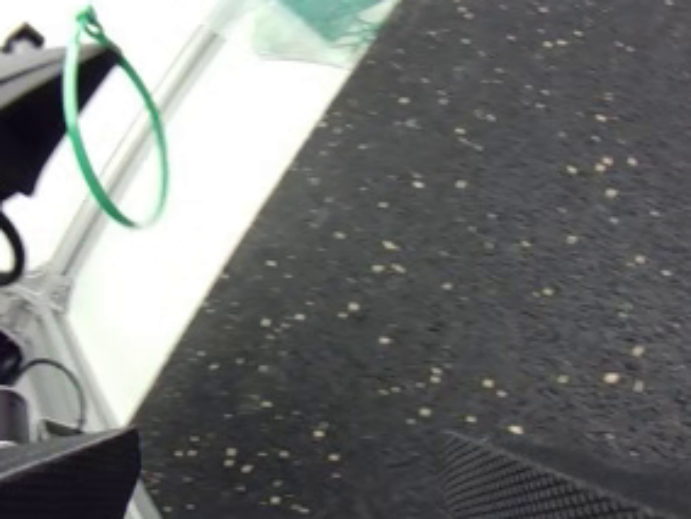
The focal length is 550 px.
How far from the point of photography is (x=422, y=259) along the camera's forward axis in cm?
37.0

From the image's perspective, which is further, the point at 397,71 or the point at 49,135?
the point at 397,71

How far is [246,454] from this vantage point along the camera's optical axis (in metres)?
0.390

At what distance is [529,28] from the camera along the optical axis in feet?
1.304

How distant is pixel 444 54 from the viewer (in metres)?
0.445

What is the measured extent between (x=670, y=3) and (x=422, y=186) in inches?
9.49

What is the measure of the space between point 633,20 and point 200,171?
1.615 feet

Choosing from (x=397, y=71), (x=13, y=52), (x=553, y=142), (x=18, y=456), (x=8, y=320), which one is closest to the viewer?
(x=18, y=456)

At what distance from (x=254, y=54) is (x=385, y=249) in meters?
0.403

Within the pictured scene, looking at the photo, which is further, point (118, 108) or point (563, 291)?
point (118, 108)

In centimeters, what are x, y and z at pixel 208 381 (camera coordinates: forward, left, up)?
(45.1, 11.6, -10.3)

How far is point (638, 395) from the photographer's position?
0.247 meters

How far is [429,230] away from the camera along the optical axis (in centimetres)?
37.6

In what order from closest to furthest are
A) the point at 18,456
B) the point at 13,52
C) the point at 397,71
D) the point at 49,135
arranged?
the point at 18,456 < the point at 49,135 < the point at 13,52 < the point at 397,71

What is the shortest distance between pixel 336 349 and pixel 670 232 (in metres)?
0.232

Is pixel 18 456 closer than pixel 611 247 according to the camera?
Yes

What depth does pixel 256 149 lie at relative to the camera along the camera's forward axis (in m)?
0.577

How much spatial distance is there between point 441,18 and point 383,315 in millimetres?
284

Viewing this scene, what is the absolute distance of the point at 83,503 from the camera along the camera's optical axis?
0.075 metres

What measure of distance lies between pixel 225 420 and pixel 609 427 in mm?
289

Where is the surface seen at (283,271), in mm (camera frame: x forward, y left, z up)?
(451, 51, -10)

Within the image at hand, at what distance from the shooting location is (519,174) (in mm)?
350

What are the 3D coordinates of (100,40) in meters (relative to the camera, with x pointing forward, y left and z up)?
(0.206, 0.101, 0.095)
